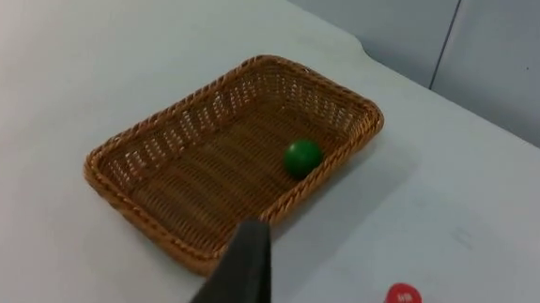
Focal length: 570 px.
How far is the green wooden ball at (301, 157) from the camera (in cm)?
62.7
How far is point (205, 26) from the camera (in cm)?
88.2
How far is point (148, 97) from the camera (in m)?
0.744
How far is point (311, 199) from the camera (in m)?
0.633
